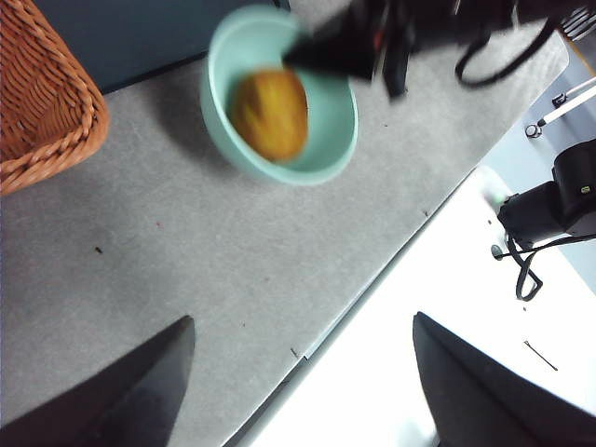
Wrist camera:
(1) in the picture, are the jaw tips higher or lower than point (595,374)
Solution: Higher
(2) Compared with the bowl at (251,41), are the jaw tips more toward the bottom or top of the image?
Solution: Bottom
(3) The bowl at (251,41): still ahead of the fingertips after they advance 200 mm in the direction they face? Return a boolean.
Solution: True
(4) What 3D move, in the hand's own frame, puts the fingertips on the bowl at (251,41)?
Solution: Left by 42 mm, up by 88 mm, forward by 250 mm
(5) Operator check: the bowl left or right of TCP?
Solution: left
